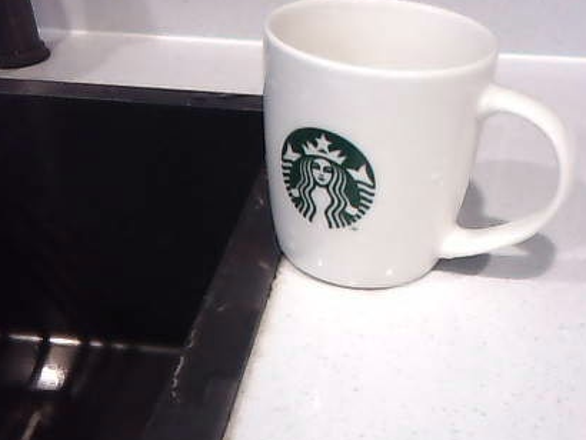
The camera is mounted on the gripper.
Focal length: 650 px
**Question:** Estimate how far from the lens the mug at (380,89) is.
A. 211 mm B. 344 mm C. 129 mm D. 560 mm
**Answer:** A. 211 mm

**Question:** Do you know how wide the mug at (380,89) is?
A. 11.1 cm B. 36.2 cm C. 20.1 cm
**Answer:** A. 11.1 cm

